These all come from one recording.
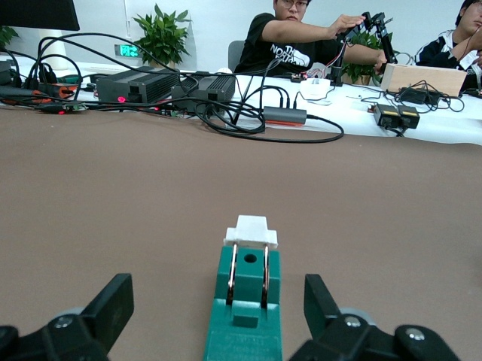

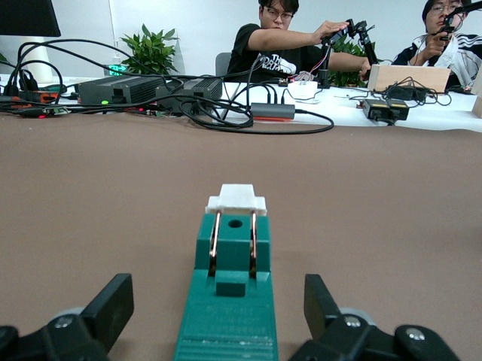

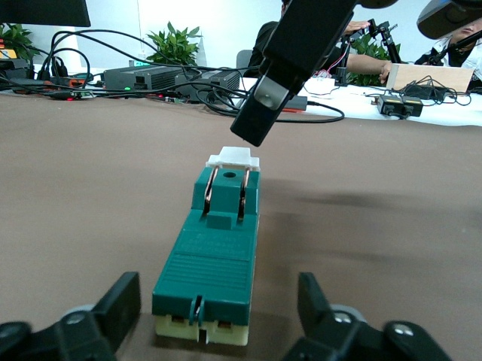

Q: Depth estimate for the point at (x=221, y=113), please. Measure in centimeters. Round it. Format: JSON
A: {"estimate_cm": 56}
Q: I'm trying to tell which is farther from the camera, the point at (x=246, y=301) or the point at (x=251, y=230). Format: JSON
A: {"estimate": "point at (x=251, y=230)"}
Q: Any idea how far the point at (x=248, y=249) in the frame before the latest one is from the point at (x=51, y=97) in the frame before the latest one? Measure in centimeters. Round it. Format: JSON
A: {"estimate_cm": 73}
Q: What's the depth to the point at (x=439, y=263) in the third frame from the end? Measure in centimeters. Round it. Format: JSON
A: {"estimate_cm": 27}
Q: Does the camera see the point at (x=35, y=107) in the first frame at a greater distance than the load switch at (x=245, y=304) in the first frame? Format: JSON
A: {"estimate": true}
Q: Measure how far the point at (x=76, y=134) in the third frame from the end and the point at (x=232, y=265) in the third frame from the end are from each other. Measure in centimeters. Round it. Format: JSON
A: {"estimate_cm": 43}
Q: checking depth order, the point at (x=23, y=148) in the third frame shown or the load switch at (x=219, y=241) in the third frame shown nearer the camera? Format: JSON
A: {"estimate": "load switch at (x=219, y=241) in the third frame shown"}
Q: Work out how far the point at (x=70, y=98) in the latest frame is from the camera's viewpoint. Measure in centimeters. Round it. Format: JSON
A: {"estimate_cm": 62}
